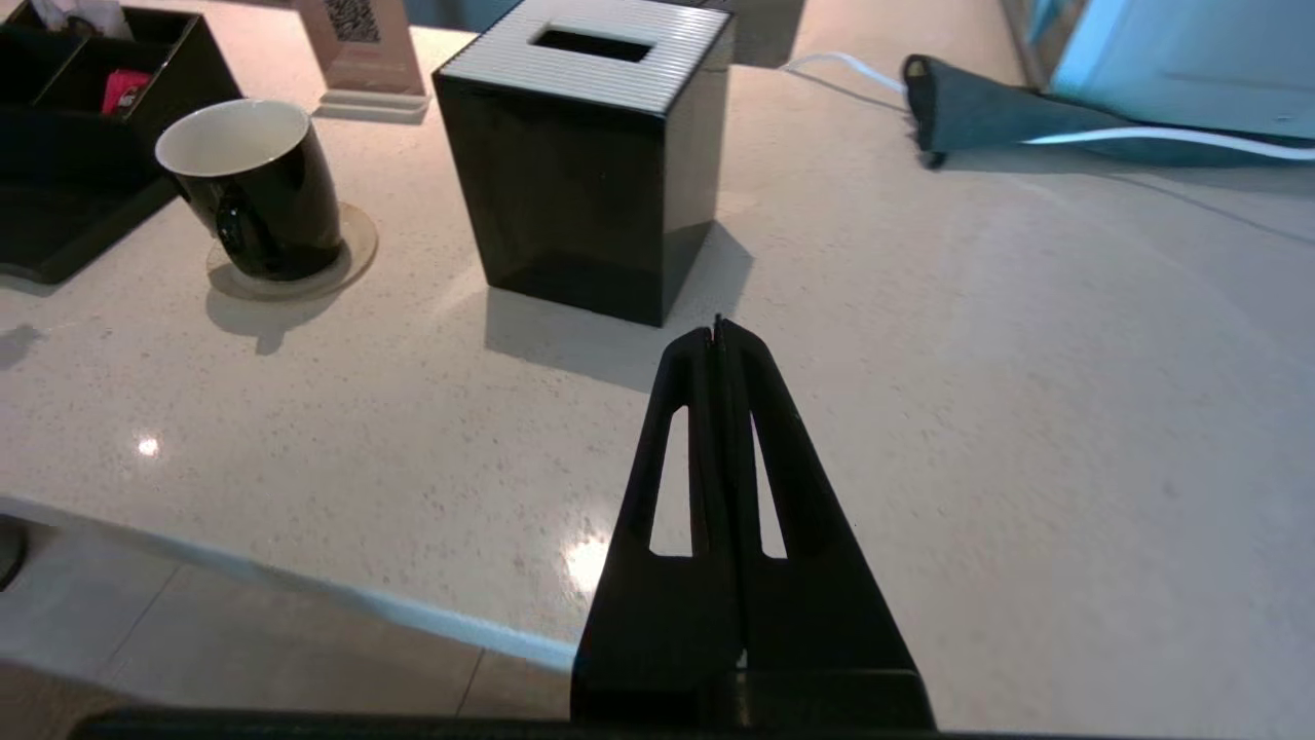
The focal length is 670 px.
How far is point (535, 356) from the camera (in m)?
0.43
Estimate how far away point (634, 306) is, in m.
0.44
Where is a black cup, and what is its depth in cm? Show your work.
Pixel: (252, 186)
Edges: (209, 231), (322, 153)
Size in the image = √((322 − 209)² + (231 − 153)²) = 137 px
True size ≈ 8.4 cm
Distance from the camera = focal length × true size / size in the image = 670 × 8.4 / 137 = 41.1 cm
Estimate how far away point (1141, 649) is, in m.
0.32
